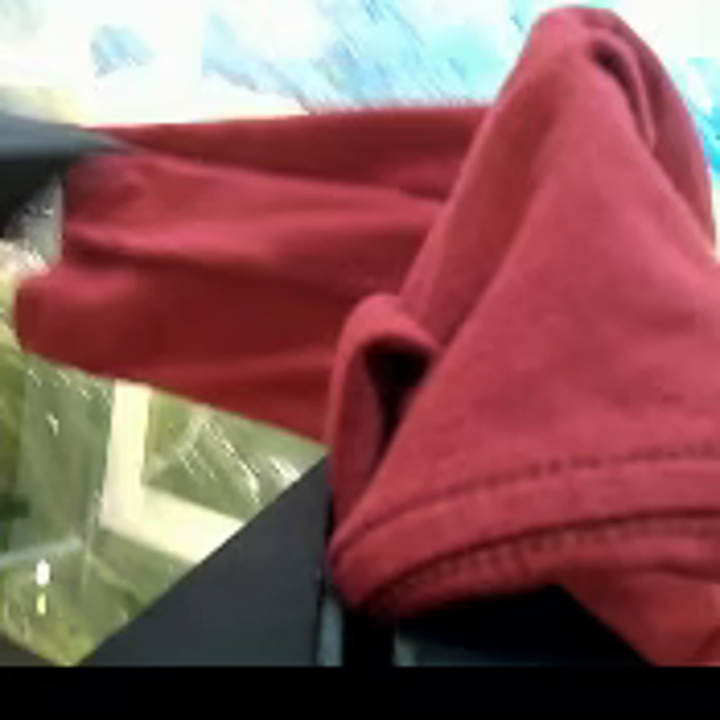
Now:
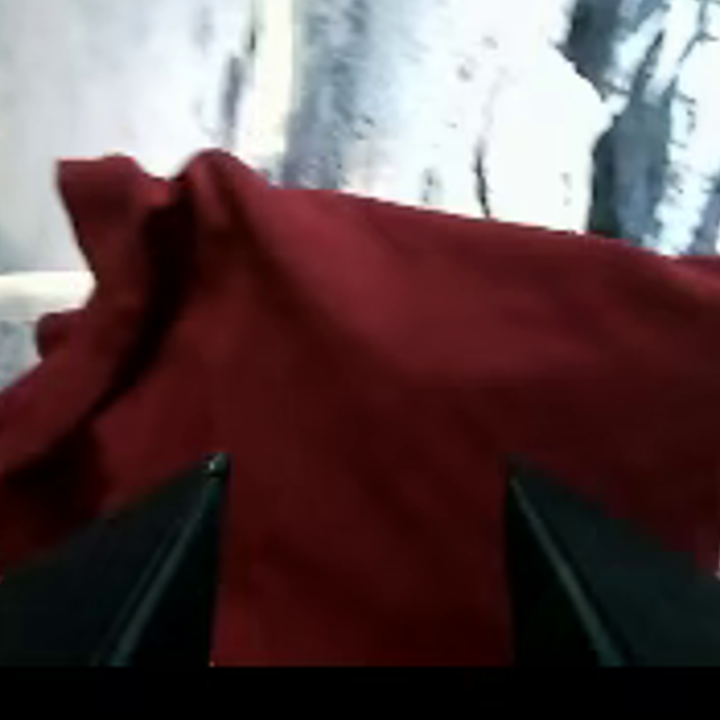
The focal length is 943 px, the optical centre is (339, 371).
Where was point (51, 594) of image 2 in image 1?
on the gripper
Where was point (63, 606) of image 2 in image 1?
on the gripper
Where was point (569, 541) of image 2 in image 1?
on the gripper
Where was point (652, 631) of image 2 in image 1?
on the gripper
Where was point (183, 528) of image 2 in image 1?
on the gripper
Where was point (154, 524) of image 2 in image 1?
on the gripper
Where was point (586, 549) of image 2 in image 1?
on the gripper
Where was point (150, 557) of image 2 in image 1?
on the gripper
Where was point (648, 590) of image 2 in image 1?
on the gripper
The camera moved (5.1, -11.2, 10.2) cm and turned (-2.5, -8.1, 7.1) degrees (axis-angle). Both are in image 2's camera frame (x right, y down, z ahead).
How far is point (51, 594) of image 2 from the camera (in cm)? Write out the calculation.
Same point in image 1: it moves with the camera, so can't triangulate
Estimated depth ≈ 11.2 cm
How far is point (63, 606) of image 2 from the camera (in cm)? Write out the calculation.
Same point in image 1: it moves with the camera, so can't triangulate
Estimated depth ≈ 10.8 cm
